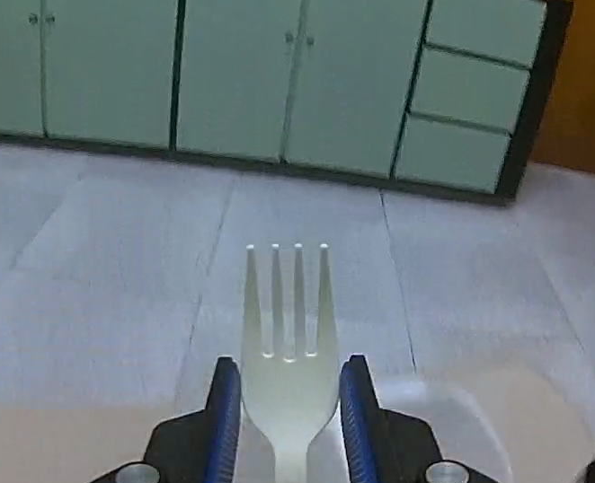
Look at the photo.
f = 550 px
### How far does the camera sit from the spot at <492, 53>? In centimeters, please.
It's roughly 156.3 centimeters from the lens.

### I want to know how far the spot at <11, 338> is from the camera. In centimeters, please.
It's roughly 105.1 centimeters from the lens.

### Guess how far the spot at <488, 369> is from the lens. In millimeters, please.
468 millimeters or so.

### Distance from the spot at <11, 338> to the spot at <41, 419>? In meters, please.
That's roughly 0.823 meters.

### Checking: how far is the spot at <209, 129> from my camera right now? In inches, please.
Its depth is about 68.6 inches.

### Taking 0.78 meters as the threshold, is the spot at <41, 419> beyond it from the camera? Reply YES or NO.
NO.

